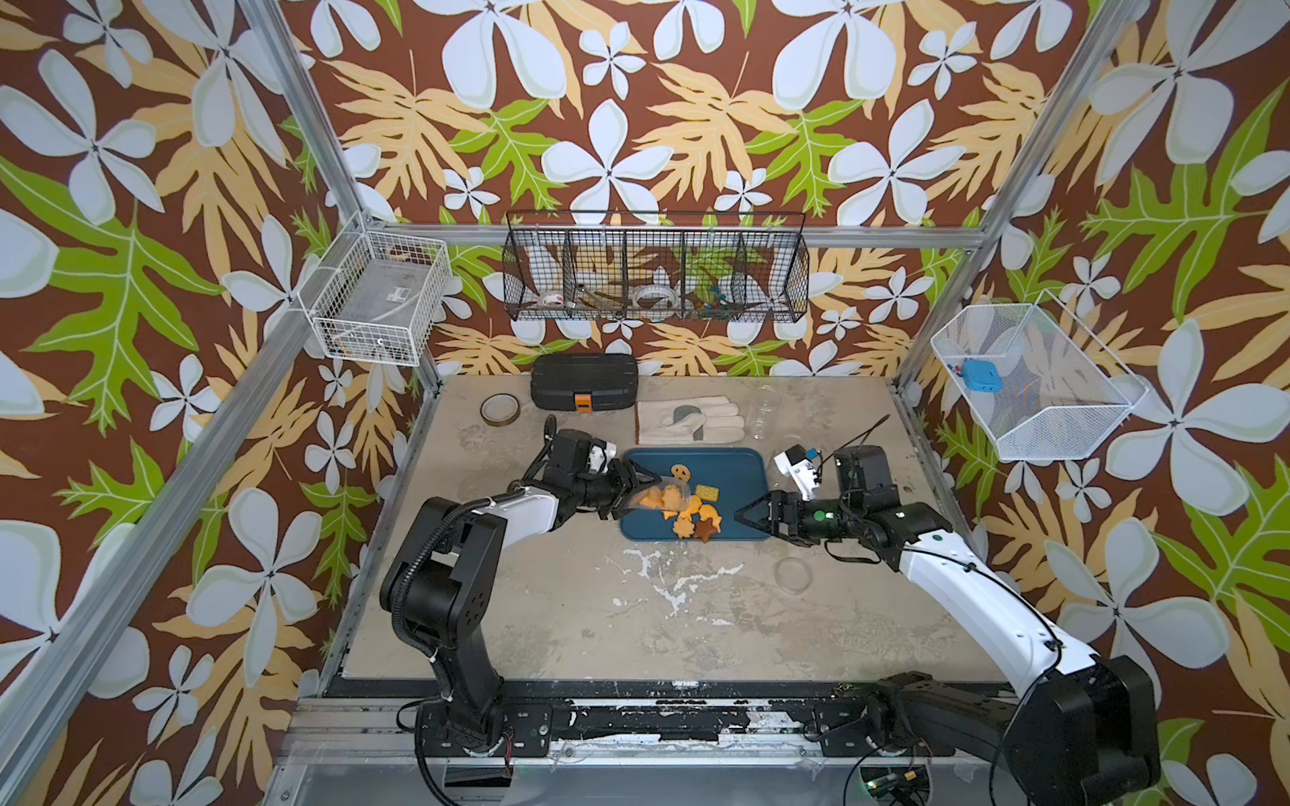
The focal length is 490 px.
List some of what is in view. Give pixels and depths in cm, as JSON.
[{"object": "clear jar brown cookies", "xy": [762, 418], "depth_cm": 111.5}, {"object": "black base rail", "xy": [685, 720], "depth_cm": 77.1}, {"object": "blue object in basket", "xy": [980, 375], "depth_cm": 87.8}, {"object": "black tool case", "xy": [577, 383], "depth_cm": 115.6}, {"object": "brown star cookie", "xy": [706, 529], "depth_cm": 95.4}]
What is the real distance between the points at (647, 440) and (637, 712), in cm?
53.1
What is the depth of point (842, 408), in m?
1.20
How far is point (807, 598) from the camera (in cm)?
89.7
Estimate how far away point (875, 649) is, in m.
0.84
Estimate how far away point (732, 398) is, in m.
1.20
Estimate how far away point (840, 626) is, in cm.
86.4
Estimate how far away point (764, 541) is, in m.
0.96
